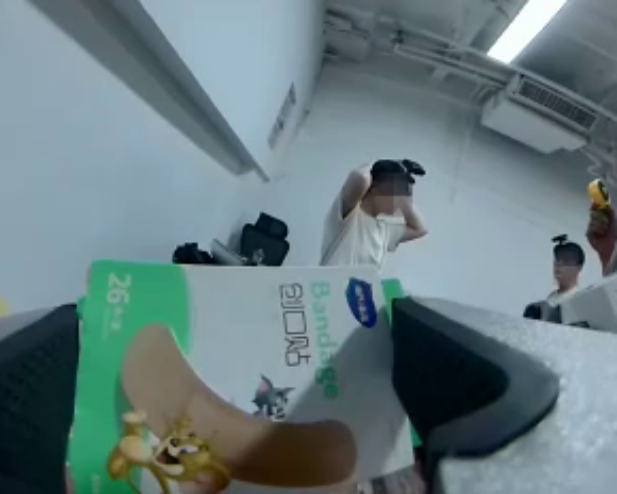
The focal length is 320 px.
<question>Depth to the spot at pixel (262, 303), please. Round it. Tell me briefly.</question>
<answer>From the lens, the spot at pixel (262, 303) is about 4 in away.</answer>
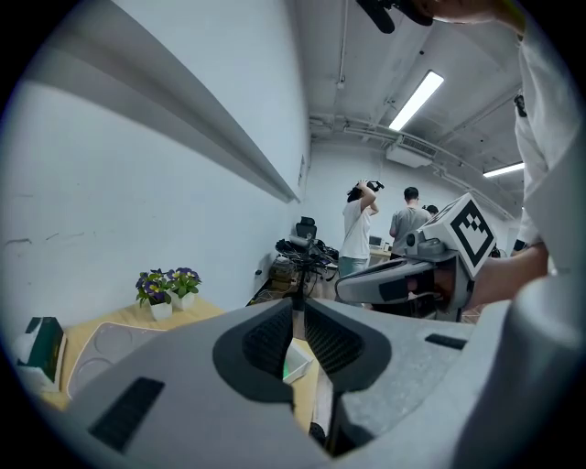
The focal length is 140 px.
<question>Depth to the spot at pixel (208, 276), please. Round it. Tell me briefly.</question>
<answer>From the lens, the spot at pixel (208, 276) is about 29 in away.</answer>
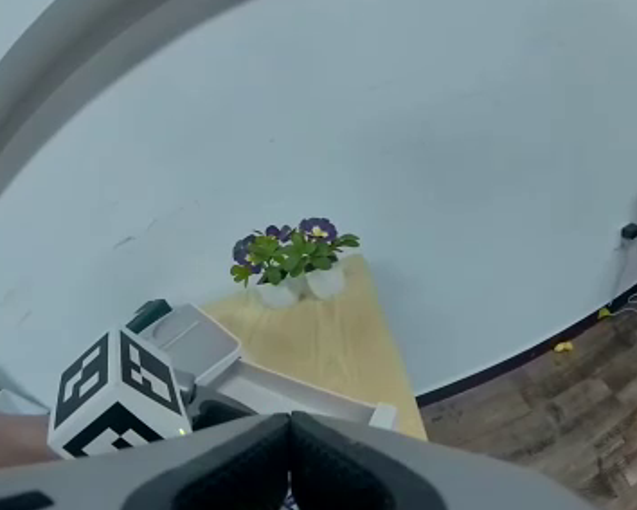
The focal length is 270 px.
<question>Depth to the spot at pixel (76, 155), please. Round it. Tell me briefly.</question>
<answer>From the lens, the spot at pixel (76, 155) is about 20 in away.</answer>
